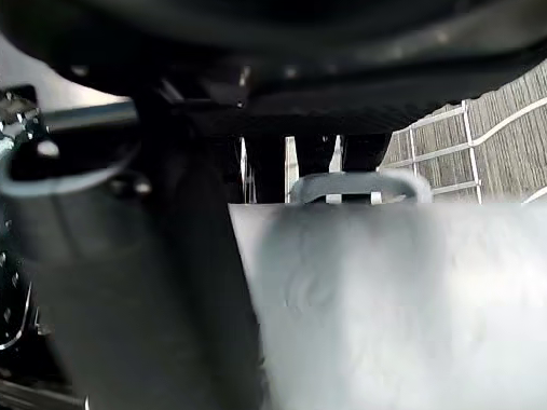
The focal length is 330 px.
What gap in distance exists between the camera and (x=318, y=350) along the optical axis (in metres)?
0.083

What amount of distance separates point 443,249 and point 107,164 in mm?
84

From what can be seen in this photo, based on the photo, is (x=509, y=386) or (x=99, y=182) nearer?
(x=99, y=182)

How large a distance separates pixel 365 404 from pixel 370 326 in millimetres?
19

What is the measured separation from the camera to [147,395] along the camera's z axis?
59 millimetres

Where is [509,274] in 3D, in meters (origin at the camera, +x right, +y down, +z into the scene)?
(0.063, 0.018, 0.084)

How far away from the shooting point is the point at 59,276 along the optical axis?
0.164 ft

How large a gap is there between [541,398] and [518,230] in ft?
0.141

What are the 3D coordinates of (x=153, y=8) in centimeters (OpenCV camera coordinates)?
(-1.7, -2.8, 5.0)

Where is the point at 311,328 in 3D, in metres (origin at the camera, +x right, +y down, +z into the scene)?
(0.010, 0.033, 0.085)

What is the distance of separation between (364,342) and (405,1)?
0.073 m

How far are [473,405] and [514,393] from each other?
0.034ft

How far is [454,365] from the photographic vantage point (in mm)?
78

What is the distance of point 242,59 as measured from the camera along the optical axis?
5.5 cm

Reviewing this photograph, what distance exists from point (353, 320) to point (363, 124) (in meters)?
0.051

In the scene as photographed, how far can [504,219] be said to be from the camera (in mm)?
92

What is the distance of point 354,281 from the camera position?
0.087 meters

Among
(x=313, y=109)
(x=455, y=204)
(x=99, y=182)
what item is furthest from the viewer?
(x=455, y=204)

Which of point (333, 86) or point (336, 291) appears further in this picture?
point (336, 291)

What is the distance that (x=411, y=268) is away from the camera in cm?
8.8

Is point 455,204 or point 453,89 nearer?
point 453,89

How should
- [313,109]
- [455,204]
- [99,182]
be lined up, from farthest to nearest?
1. [455,204]
2. [313,109]
3. [99,182]

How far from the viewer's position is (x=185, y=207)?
5.6cm
